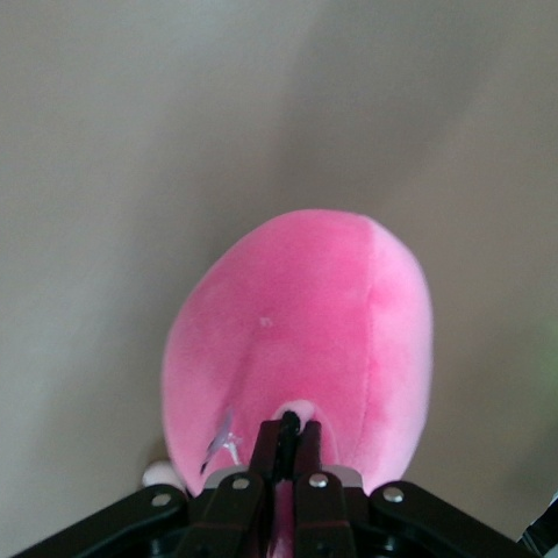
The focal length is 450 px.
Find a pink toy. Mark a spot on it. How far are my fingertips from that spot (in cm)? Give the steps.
Where the fingertips would meet: at (290, 444), depth ≈ 16.4 cm
Pink toy: at (308, 322), depth ≈ 18.2 cm
Ahead = object depth − fingertip depth = 18.2 − 16.4 = 1.8 cm
Right of the fingertips ≈ 0.6 cm
Down from the fingertips ≈ -4.3 cm
Total distance = √(ahead² + right² + down²) = √(1.8² + 0.6² + (-4.3)²) = 4.7 cm
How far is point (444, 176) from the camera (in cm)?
48.3
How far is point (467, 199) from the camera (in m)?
0.501
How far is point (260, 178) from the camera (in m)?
0.445
